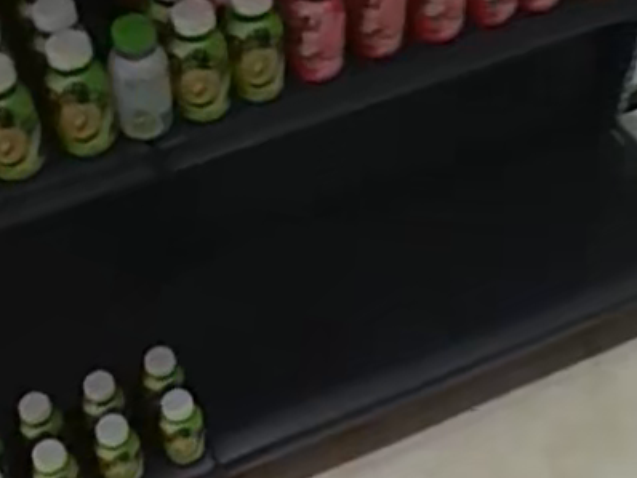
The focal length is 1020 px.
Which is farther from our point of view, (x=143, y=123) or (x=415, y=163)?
(x=415, y=163)

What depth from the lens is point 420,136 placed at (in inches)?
47.12

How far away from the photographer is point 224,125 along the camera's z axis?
3.316 ft

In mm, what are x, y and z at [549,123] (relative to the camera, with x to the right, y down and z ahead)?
(290, -145, 1293)

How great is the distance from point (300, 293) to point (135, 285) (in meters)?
0.22

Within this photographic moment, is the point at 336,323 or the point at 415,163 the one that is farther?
the point at 336,323

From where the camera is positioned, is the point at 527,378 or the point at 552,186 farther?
the point at 527,378

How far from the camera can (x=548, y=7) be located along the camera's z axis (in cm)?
116.7

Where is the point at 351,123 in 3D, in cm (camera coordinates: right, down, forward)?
(3.6, -12.7, 112.6)

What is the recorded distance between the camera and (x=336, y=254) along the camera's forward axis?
1314 mm

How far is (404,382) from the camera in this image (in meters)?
1.46

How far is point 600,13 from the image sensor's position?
1183mm

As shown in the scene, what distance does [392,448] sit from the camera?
160.7 centimetres

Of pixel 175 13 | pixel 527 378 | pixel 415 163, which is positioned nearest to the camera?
pixel 175 13

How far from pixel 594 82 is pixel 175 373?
2.167ft

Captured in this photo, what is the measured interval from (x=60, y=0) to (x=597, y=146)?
738 mm

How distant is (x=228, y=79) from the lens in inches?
39.20

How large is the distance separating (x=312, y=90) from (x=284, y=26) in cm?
9.1

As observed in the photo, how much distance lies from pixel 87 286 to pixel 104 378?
0.13 m

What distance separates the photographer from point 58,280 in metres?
1.33

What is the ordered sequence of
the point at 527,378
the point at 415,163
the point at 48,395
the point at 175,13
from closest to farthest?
the point at 175,13 → the point at 415,163 → the point at 48,395 → the point at 527,378

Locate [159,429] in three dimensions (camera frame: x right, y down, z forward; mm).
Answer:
(-215, 257, 1385)

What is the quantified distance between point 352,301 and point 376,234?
11.4cm
